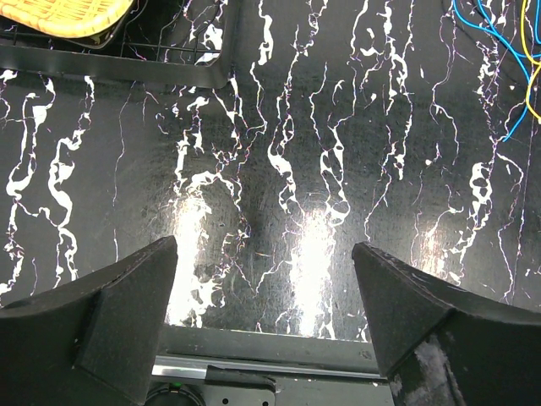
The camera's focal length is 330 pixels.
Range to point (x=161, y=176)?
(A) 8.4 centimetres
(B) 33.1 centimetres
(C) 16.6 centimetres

(B)

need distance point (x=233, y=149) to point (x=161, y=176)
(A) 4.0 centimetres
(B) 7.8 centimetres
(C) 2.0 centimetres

(B)

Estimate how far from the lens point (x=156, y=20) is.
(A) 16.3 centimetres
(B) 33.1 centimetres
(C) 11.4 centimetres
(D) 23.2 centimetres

(B)

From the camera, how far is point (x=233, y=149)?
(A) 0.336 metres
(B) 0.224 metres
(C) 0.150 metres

(A)

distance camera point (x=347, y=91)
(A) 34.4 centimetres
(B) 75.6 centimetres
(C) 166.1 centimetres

(A)

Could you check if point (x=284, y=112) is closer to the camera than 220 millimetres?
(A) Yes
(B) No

(B)

